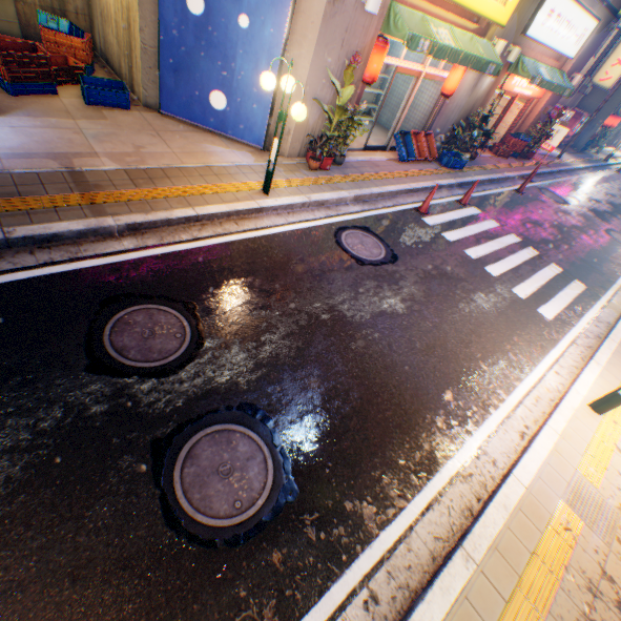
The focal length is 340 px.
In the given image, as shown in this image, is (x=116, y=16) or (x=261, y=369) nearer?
(x=261, y=369)

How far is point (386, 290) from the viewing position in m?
6.72

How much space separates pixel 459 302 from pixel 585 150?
29986 mm

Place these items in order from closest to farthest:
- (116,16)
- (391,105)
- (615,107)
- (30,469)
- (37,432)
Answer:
(30,469), (37,432), (116,16), (391,105), (615,107)

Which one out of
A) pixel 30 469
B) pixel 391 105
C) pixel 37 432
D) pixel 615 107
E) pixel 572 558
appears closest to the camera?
pixel 30 469

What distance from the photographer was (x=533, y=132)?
1733cm

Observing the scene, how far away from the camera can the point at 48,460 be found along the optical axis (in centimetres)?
317

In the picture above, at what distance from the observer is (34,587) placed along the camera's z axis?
259 centimetres

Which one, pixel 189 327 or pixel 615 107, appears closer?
pixel 189 327

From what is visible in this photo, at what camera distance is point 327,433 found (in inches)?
167

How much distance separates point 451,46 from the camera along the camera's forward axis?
9.10 m

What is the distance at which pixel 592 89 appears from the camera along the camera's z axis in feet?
79.3

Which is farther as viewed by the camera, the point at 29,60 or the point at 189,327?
the point at 29,60

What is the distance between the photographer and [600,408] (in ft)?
18.7

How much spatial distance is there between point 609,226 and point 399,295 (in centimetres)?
1438

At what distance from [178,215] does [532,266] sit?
937 cm

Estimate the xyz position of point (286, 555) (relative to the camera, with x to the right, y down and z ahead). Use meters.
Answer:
(-0.24, 2.40, 3.24)

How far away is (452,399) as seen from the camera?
5289 mm

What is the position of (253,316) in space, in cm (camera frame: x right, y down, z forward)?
(-88, 10, 520)

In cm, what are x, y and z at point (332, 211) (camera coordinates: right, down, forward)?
(53, -239, 823)

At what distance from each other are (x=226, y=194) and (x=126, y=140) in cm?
255

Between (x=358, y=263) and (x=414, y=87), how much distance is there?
23.7ft

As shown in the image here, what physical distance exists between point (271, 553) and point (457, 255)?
7.81 metres
